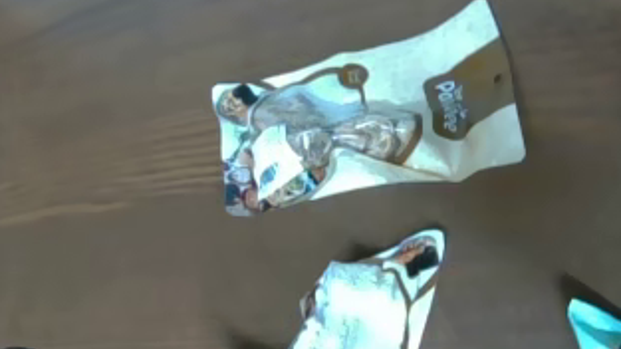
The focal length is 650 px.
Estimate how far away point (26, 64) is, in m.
0.686
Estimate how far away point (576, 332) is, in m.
0.371
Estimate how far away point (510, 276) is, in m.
0.411
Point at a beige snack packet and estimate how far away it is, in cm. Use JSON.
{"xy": [395, 114], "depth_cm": 45.0}
